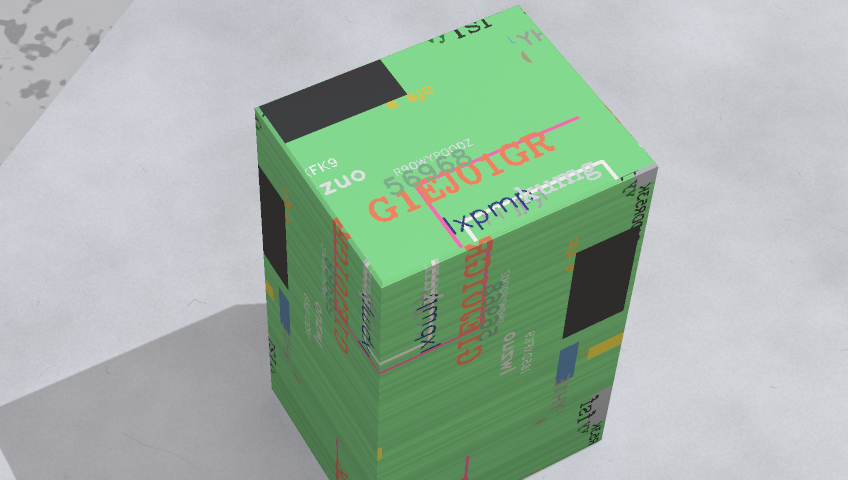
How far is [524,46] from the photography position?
17.01 inches

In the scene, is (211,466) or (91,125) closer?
(211,466)

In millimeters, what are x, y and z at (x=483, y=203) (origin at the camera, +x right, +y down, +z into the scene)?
(14, -8, 400)

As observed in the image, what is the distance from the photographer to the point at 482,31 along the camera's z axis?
43.5 centimetres

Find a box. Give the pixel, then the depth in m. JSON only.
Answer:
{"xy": [449, 257], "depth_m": 0.391}

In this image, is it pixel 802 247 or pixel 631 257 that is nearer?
pixel 631 257

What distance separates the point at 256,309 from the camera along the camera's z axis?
52.8cm

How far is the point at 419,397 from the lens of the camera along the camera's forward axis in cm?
42.9

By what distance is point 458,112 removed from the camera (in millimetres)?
418

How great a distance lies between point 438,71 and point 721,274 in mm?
155

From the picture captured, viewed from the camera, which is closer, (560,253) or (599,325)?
(560,253)

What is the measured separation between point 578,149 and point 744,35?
0.22 m

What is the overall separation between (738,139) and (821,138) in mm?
28

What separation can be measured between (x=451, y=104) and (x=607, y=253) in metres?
0.05

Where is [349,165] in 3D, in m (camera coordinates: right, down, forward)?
(-0.017, -0.017, 0.406)

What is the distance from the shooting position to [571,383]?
1.532 ft

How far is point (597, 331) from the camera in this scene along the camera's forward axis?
45.3 centimetres

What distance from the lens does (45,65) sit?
59.0 centimetres
